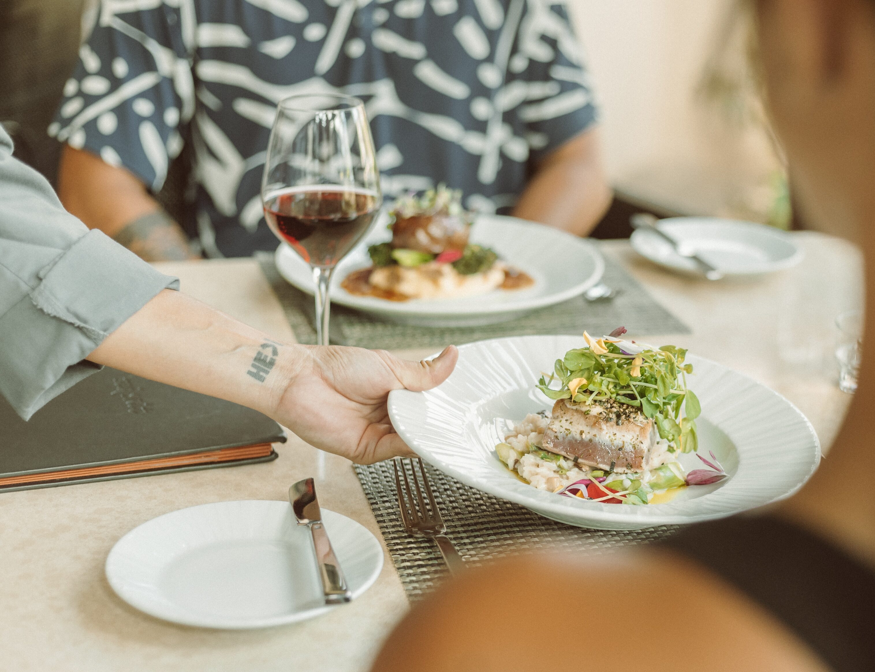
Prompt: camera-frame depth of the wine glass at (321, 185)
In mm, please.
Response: Somewhere near 919 mm.

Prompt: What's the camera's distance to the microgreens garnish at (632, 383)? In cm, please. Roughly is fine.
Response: Somewhere near 81 cm.

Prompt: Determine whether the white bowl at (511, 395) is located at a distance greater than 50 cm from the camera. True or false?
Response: true

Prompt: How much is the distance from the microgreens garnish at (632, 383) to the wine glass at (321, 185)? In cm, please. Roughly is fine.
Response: About 28 cm.

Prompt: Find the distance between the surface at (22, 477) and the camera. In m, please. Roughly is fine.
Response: Roughly 0.79 m.

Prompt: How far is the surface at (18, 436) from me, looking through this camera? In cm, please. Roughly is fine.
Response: About 83 cm.

